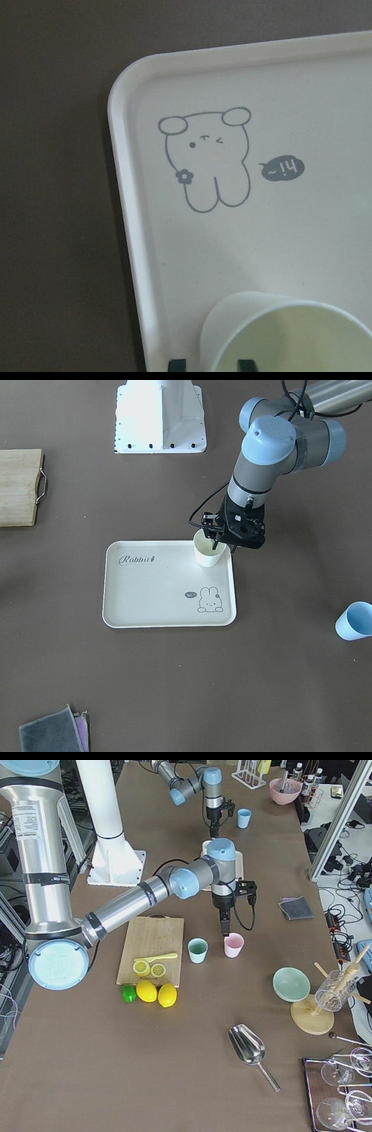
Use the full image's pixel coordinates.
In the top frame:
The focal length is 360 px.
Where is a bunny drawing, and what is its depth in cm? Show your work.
Pixel: (206, 166)
Edges: (203, 112), (217, 205)
Size in pixels = sqrt((217 - 203)**2 + (205 - 112)**2) = 94 px
Physical size ~ 6.0 cm
Distance from the camera = focal length * physical size / size in pixels = 360 * 6.0 / 94 = 23.0 cm
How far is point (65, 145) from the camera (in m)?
0.22
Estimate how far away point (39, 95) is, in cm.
22.1
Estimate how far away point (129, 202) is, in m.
0.21
